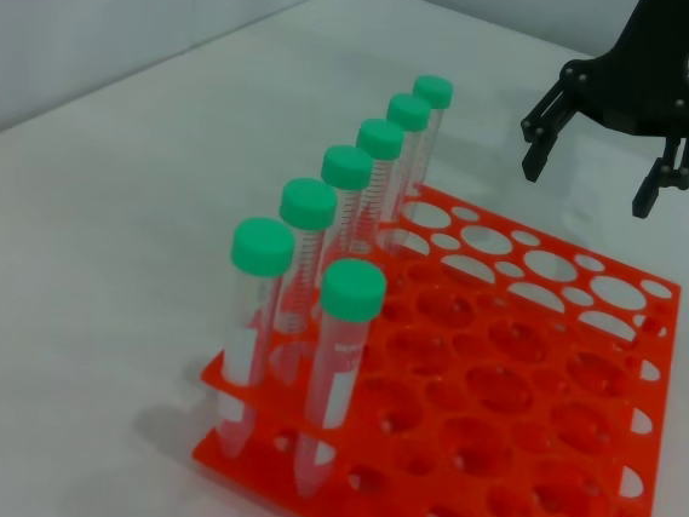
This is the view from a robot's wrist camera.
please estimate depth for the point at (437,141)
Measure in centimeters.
60.3 centimeters
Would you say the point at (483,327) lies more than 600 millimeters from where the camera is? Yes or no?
no
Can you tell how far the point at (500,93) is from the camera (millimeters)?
708 millimeters
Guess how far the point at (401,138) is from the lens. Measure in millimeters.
326 millimeters
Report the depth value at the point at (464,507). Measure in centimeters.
25.3 centimeters
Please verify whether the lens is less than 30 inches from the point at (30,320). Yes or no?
yes
